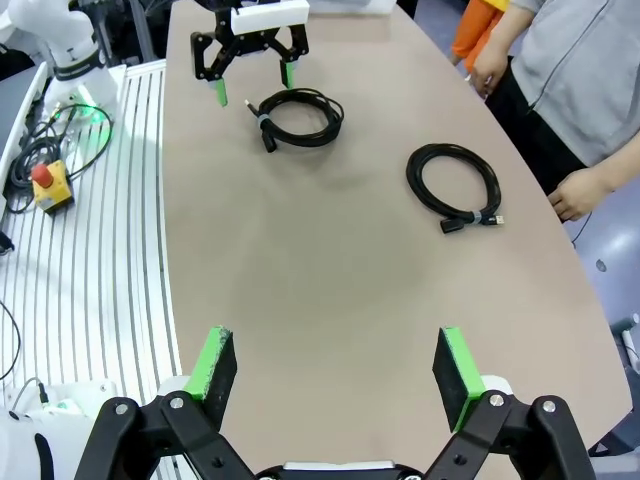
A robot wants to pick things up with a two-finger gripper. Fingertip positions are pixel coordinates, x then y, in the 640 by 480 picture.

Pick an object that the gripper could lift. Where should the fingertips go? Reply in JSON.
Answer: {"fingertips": [[245, 135], [279, 119]]}

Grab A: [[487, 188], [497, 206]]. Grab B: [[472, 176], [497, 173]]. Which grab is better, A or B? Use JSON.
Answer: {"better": "B", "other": "too_narrow"}

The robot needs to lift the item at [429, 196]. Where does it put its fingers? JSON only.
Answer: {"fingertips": [[405, 154], [429, 169]]}

